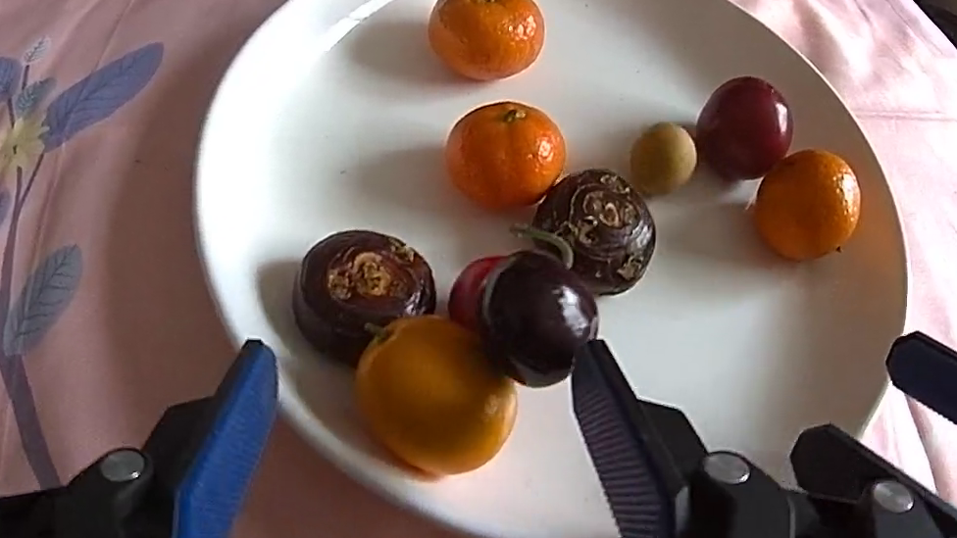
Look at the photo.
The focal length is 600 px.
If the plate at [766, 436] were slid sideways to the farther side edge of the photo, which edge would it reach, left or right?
left

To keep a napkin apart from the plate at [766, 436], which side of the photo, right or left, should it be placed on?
left

